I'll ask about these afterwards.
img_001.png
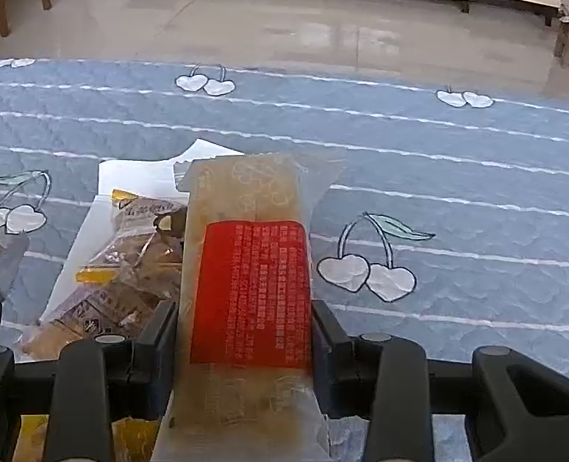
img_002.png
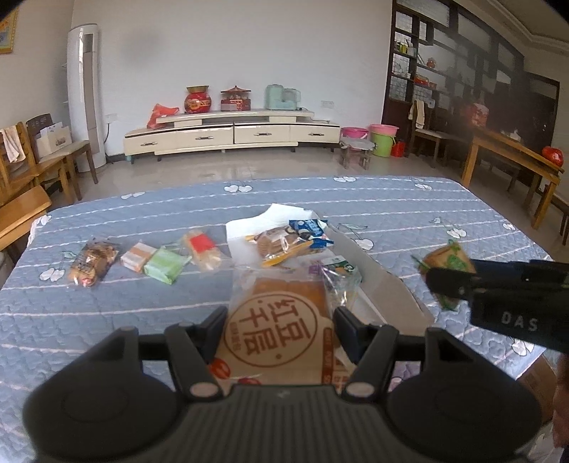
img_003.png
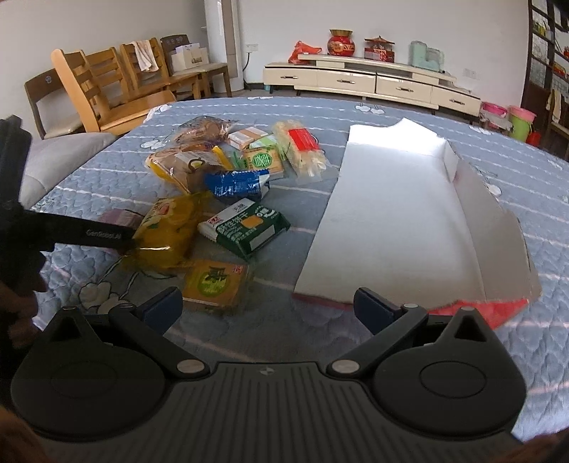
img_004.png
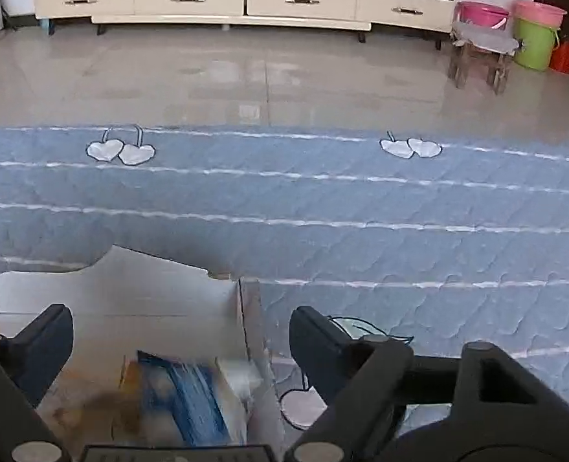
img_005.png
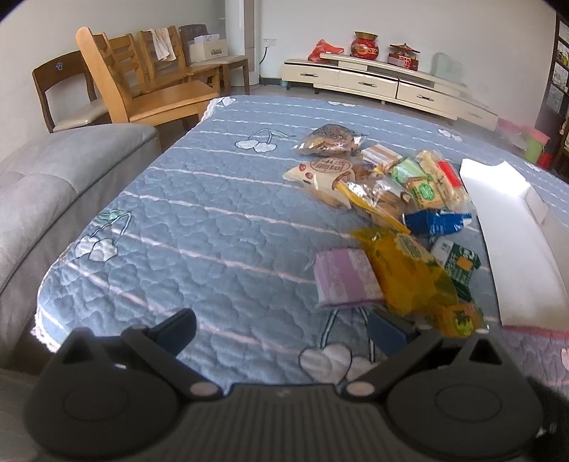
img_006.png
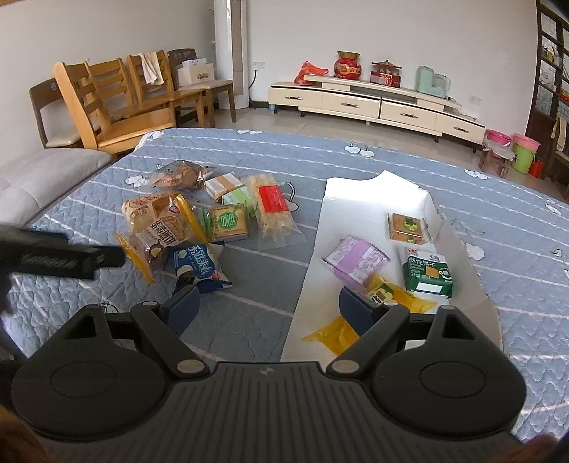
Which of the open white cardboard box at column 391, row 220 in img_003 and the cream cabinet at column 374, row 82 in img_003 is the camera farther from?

The cream cabinet

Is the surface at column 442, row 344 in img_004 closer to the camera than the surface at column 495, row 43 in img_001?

Yep

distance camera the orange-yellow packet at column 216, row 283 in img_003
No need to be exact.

Roughly 19 centimetres

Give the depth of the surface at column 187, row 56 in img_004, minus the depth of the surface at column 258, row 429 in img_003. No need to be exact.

198 centimetres

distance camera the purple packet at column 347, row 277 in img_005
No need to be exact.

Roughly 19 centimetres

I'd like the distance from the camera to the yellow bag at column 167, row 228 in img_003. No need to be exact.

Roughly 22 centimetres

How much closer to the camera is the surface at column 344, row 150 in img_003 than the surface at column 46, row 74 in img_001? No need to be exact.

21 centimetres

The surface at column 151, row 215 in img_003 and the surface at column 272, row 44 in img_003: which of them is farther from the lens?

The surface at column 272, row 44 in img_003

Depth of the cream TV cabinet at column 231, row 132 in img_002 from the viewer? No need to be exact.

Roughly 238 centimetres

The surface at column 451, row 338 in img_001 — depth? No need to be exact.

Roughly 30 centimetres

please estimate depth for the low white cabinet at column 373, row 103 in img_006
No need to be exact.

Roughly 212 centimetres

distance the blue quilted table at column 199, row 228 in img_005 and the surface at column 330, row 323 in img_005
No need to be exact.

Roughly 16 centimetres

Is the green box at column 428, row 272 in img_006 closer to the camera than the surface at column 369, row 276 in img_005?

Nope

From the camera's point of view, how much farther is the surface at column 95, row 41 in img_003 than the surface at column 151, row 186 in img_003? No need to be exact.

Roughly 97 centimetres

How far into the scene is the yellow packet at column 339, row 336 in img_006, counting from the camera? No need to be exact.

Roughly 20 centimetres

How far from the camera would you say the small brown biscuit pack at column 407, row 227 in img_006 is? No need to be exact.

Roughly 30 centimetres

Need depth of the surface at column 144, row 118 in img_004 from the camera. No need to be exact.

Roughly 155 centimetres

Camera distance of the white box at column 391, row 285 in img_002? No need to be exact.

Roughly 29 centimetres

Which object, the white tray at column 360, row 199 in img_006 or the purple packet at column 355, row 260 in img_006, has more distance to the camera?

The white tray

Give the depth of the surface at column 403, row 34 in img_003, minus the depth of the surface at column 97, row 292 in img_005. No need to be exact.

156 centimetres

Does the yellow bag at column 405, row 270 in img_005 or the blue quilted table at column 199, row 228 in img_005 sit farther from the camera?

The blue quilted table

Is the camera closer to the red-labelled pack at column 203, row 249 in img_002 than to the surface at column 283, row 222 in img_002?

Yep

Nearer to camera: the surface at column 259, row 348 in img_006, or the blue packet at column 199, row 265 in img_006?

The surface at column 259, row 348 in img_006

